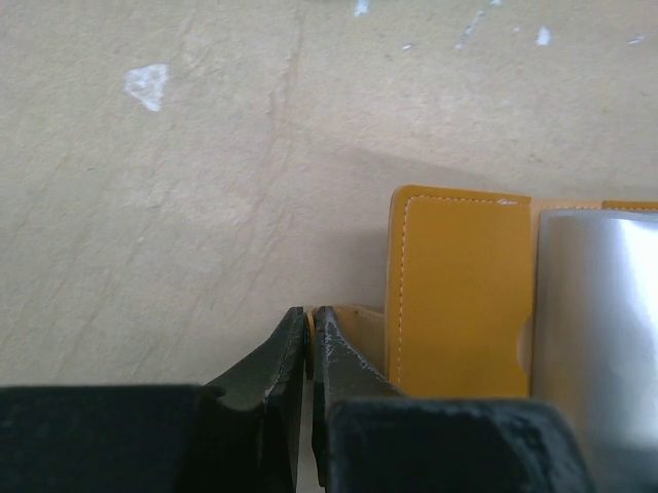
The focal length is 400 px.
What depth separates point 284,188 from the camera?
0.493 ft

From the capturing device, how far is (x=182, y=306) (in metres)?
0.151

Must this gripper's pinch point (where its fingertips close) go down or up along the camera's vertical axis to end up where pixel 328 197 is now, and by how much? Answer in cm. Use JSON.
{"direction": "up", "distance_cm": 4.5}

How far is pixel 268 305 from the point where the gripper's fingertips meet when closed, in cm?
1.7

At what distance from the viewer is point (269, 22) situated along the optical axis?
0.484 ft

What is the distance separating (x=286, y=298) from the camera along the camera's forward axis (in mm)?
152

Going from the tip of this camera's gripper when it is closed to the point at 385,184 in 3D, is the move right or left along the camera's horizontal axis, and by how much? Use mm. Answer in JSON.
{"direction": "right", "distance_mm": 27}

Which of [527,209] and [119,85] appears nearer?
[527,209]

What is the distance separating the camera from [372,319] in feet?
0.447

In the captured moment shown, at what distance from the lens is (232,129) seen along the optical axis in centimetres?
14.9

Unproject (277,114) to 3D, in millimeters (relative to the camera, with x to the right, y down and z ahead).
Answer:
(-21, -51, 149)

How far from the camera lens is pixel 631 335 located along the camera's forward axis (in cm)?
9.9

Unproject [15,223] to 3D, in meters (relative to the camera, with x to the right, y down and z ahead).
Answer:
(-0.118, -0.010, 0.147)

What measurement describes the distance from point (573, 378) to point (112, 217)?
16.0cm

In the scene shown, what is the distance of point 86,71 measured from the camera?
0.145 meters

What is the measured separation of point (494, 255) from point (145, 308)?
124 mm

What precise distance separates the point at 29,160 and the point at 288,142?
9.6cm

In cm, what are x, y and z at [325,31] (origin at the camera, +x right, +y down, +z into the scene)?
(-0.3, -8.2, 14.9)

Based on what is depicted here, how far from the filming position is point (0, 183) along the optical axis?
0.478 ft

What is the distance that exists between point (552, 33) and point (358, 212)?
0.335ft

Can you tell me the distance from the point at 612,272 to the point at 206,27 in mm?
155

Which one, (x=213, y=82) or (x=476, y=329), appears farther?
(x=213, y=82)

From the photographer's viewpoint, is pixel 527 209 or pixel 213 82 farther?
pixel 213 82

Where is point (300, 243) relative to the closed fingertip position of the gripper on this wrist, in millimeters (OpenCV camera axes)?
(-4, -27, 3)

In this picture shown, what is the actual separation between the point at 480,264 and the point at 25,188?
0.532ft
